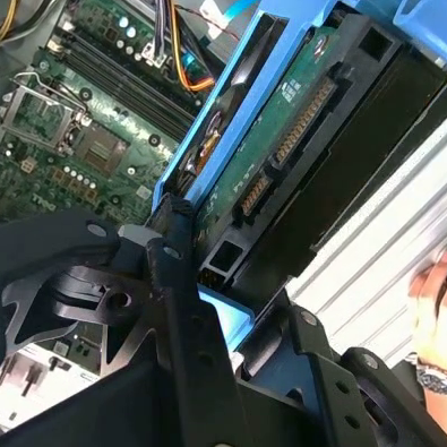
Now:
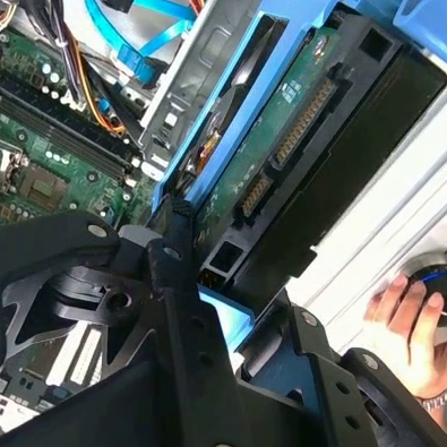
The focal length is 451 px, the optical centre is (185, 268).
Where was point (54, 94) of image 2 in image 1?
[129, 49]
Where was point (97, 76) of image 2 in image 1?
[187, 28]
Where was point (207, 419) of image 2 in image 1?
on the gripper
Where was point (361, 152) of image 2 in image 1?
on the gripper
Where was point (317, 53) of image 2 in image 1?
moved
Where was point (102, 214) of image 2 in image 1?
hidden
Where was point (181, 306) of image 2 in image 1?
on the gripper
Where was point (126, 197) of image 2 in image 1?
hidden
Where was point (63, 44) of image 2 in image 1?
out of view
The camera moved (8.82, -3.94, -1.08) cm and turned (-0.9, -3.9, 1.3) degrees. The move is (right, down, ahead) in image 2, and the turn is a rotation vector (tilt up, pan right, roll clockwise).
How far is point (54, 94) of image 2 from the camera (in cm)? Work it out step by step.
Match in image 1: (129, 49)
Lens distortion: small
Corrected for the turn = (129, 49) rotated by (0.9, 3.9, -1.3) degrees = (155, 43)
Shift in x = 155 − 54 = 101 px
Pixels from centre = 155 − 185 = -30 px
Depth = (focal length × move right − pixels from centre × move ahead) / shift = (451 × 8.82 − (-30) × (-1.08)) / 101 = (3977.82 − 32.4) / 101 = 3945.42 / 101 = 39.1 cm
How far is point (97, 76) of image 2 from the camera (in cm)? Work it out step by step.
Match in image 1: (187, 28)
Lens distortion: small
Corrected for the turn = (187, 28) rotated by (0.9, 3.9, -1.3) degrees = (212, 18)
Shift in x = 212 − 97 = 115 px
Pixels from centre = 212 − 185 = 27 px
Depth = (focal length × move right − pixels from centre × move ahead) / shift = (451 × 8.82 − 27 × (-1.08)) / 115 = (3977.82 − (-29.16)) / 115 = 4006.98 / 115 = 34.8 cm
